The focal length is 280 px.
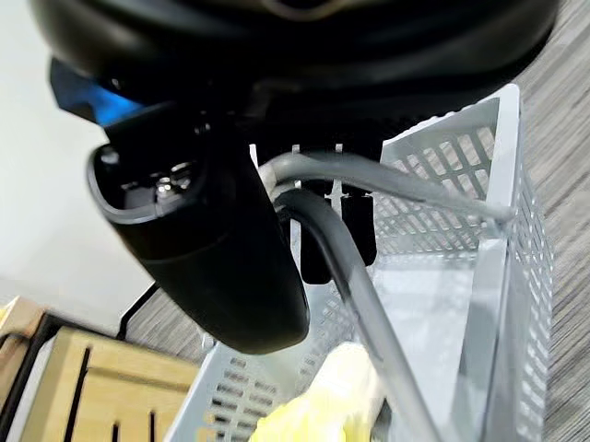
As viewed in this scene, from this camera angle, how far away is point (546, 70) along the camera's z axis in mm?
817

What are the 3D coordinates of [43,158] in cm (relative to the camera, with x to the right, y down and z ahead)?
(-115.4, -32.2, 128.0)

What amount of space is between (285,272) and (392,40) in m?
0.047

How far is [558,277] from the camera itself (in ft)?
1.777

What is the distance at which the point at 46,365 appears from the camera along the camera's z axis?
597 millimetres

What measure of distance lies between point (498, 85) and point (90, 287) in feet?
6.535

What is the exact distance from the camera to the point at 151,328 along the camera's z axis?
4.421ft

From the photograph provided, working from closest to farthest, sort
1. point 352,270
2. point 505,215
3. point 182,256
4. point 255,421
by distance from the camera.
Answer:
point 182,256 → point 352,270 → point 505,215 → point 255,421

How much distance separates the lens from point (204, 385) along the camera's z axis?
0.867 ft

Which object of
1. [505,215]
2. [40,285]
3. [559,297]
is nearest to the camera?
[505,215]

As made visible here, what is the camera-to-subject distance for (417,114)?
0.201 ft

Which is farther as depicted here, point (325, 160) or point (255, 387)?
point (255, 387)

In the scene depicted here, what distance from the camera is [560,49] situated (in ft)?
2.686

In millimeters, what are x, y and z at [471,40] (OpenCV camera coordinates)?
(29, -31, 46)

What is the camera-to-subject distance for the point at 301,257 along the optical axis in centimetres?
11.7

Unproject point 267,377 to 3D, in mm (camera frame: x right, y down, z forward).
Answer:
(-29, 162, 302)

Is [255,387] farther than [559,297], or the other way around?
[559,297]

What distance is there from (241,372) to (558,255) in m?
0.658

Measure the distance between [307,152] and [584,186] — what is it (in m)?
0.808

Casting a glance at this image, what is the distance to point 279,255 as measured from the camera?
61 mm

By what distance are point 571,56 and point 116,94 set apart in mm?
1205

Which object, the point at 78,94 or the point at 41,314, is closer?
the point at 78,94

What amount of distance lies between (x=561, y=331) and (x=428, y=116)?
2.173 ft
